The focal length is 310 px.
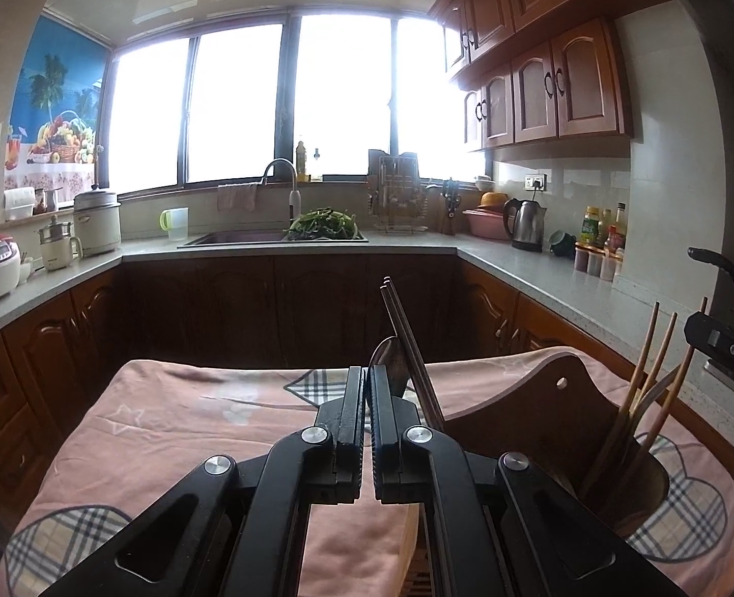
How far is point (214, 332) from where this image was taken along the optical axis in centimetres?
120.5

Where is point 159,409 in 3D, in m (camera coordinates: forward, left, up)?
(0.320, 0.265, -0.144)

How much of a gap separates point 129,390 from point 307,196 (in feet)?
4.634

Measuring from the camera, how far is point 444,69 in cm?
144.4

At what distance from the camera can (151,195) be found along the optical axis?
4.865 feet

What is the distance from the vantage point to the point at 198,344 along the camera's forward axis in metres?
1.212

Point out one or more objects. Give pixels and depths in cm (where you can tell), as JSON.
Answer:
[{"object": "wooden utensil holder", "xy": [556, 418], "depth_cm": 13.8}, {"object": "pink cloth", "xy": [175, 418], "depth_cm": 31.2}, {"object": "spoon", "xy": [386, 361]}]

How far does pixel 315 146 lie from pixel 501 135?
1047mm

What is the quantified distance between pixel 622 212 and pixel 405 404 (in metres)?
1.220

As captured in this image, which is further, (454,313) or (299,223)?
(299,223)

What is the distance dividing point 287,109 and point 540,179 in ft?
4.878

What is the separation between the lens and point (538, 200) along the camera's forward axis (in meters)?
1.405

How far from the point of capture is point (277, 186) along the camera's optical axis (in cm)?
154.0

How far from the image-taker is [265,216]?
157.7 centimetres

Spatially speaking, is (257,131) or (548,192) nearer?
(548,192)

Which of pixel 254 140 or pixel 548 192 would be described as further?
pixel 254 140

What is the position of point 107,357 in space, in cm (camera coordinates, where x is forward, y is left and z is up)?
(92.4, 103.9, -24.1)

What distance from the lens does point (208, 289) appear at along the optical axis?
114.3 cm
